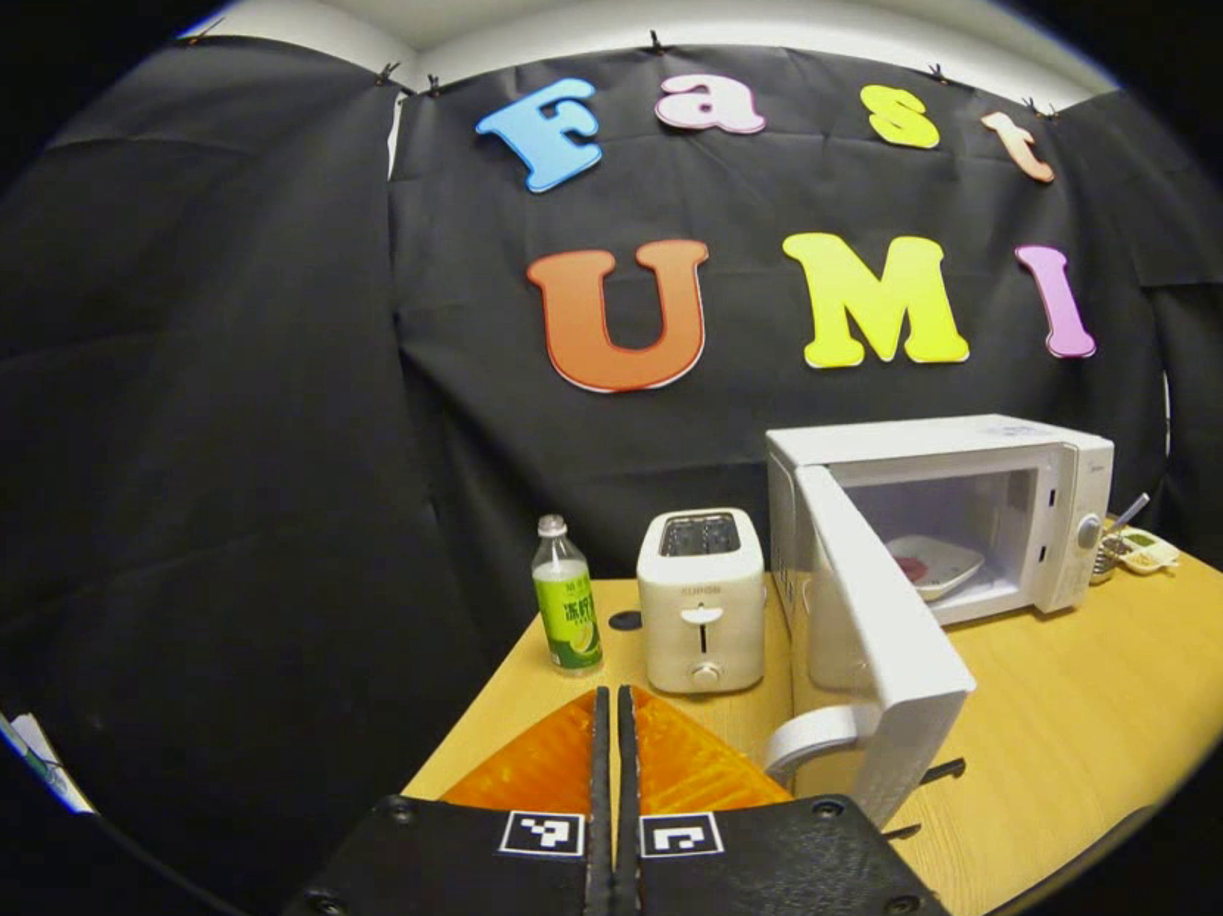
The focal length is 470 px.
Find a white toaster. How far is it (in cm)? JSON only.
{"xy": [703, 601], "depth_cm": 38.5}
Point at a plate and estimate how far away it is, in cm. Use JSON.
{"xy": [933, 566], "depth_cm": 49.2}
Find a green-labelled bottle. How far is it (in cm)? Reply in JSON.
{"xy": [566, 601], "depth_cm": 44.6}
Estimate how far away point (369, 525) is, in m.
0.636
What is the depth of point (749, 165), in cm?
66.2
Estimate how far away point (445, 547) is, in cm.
75.6
